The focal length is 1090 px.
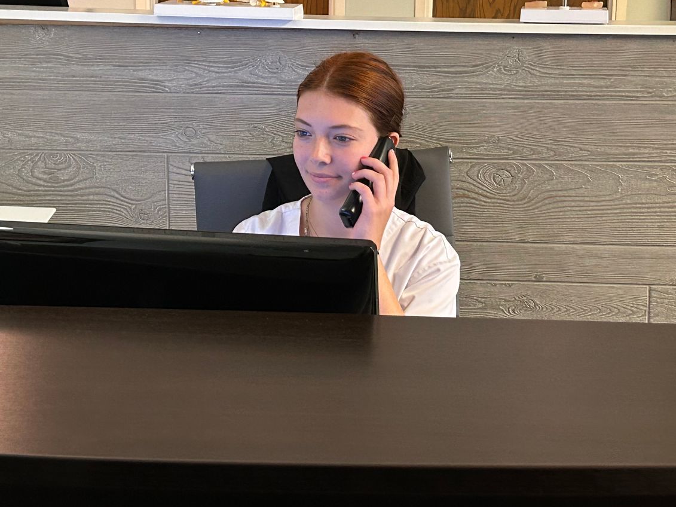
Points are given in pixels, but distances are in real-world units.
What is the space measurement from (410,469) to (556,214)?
7.02ft

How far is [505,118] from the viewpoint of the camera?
107 inches

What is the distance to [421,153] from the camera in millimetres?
2309

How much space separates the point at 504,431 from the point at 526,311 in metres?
2.12

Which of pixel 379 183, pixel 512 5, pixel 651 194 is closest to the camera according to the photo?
pixel 379 183

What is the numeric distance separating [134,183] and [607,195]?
3.98 feet

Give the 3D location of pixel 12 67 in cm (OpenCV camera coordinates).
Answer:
(-83, -47, 280)

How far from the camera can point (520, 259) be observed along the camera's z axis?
9.16ft

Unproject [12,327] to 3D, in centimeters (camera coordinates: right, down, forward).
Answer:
(-28, 6, 97)

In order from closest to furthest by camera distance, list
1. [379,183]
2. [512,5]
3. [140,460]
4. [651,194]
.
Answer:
1. [140,460]
2. [379,183]
3. [651,194]
4. [512,5]

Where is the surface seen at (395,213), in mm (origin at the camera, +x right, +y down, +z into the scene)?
(110, -77, 2064)

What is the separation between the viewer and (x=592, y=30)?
2.64 m

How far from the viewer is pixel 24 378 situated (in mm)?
851

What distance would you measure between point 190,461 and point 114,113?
2.21 meters

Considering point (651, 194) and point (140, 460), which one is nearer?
point (140, 460)

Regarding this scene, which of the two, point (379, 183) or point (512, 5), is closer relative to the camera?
point (379, 183)

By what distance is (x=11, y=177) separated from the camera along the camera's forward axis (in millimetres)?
2861

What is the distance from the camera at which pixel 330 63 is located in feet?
6.62

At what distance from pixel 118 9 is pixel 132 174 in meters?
0.42

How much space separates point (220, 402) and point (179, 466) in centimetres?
10

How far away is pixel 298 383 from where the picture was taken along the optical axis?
84 cm

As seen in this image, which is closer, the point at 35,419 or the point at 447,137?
the point at 35,419

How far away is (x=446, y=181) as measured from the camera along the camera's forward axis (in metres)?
2.31
